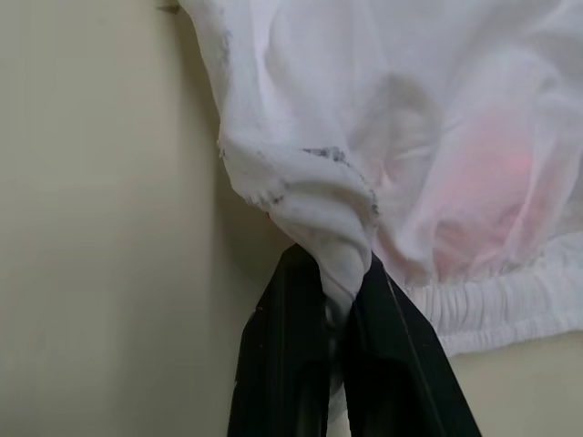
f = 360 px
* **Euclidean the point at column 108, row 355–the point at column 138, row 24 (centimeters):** 9.2
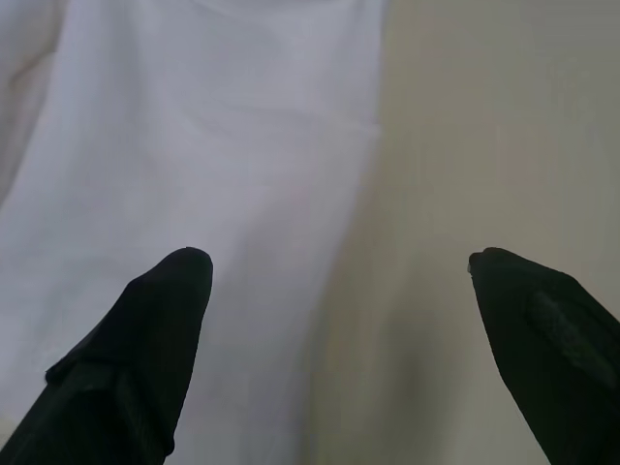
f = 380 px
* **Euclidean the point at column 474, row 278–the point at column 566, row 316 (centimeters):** 3.3
